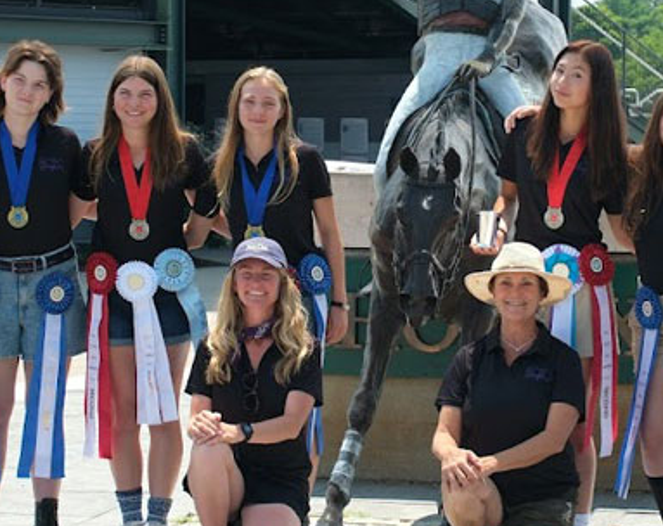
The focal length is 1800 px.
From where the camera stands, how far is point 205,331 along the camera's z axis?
706 centimetres

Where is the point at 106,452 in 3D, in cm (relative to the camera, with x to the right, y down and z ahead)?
(-88, 74, 718)

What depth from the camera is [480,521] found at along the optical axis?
20.7ft

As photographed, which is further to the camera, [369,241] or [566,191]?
[369,241]

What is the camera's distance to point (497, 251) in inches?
277

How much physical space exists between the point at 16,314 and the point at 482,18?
2557 mm

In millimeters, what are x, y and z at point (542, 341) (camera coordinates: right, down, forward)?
(767, 287, 6515)

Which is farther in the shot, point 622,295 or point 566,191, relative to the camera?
point 622,295

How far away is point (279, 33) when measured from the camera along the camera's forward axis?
31.5 metres

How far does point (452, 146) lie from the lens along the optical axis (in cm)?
758

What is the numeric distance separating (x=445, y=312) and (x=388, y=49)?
78.0 feet

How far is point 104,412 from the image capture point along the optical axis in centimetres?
712

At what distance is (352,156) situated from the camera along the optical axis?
92.2ft

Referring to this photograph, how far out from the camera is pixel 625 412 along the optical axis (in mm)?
8590

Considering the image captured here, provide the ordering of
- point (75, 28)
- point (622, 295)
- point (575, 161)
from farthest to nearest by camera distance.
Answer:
point (75, 28) > point (622, 295) > point (575, 161)

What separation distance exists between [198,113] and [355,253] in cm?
2395

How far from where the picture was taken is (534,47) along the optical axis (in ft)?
27.9

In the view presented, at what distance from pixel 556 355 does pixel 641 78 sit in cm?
1824

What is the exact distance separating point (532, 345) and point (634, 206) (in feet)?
2.26

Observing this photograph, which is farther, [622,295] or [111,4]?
[111,4]

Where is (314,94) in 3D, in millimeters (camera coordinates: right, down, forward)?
(-315, -3037, 32319)

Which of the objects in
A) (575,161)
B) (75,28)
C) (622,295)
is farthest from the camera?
(75,28)

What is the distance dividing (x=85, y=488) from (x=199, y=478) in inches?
89.8
